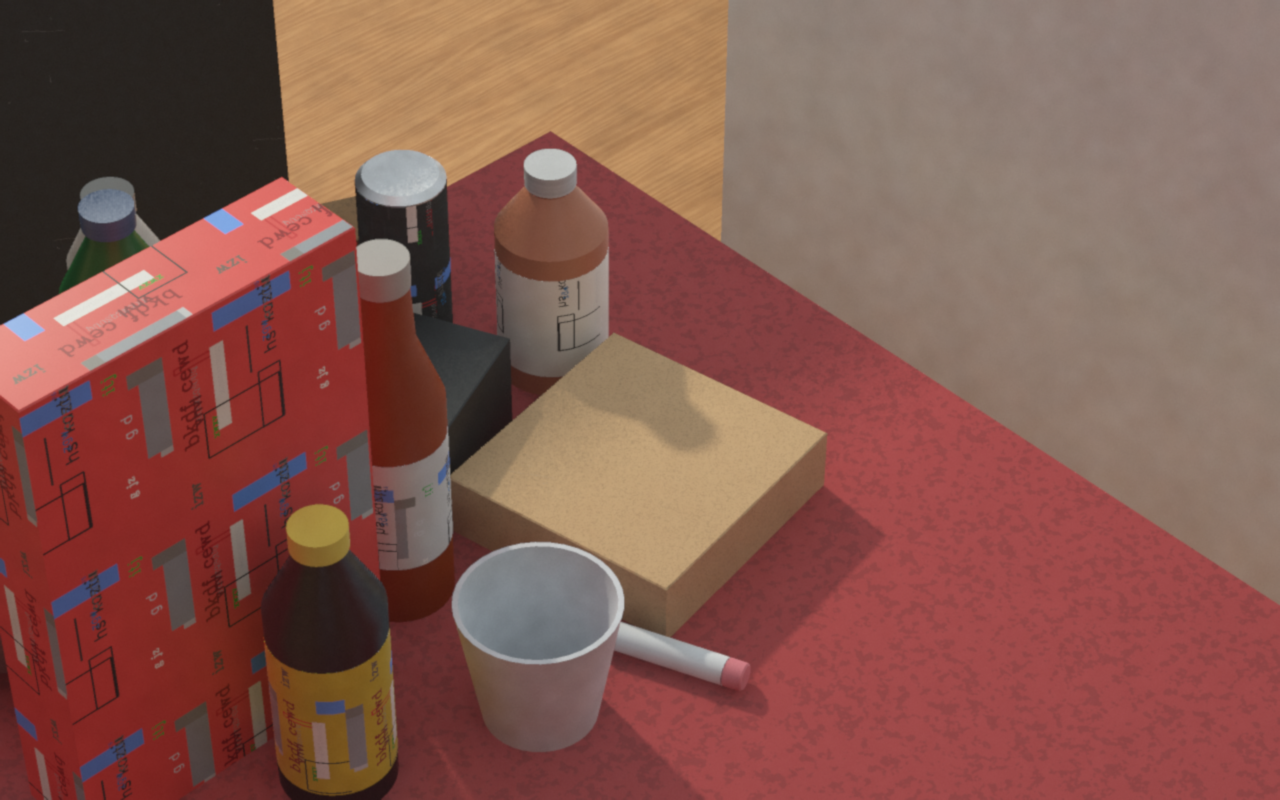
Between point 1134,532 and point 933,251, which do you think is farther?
point 933,251

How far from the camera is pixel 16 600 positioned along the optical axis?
1424 mm

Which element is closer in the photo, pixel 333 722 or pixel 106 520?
pixel 106 520

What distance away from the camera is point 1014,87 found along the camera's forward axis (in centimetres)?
188.8

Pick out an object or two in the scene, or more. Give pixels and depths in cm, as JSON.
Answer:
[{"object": "box", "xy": [173, 490], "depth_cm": 141.4}]

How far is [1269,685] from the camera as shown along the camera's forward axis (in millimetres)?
1604

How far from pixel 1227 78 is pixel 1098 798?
45.6 cm

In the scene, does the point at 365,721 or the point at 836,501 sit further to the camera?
the point at 836,501

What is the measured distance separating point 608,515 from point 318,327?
0.269 metres

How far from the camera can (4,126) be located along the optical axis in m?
2.078

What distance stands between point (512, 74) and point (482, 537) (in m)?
1.517

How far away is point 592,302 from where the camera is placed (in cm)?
174.5

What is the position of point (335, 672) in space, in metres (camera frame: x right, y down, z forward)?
(-0.149, 0.134, 1.463)

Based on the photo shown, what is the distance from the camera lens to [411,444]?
155.3cm

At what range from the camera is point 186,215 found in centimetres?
224.9

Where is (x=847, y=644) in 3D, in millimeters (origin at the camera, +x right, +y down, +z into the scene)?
(113, 133, 1625)

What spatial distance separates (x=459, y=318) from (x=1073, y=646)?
0.444 meters

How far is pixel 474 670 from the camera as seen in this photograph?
153.6 cm
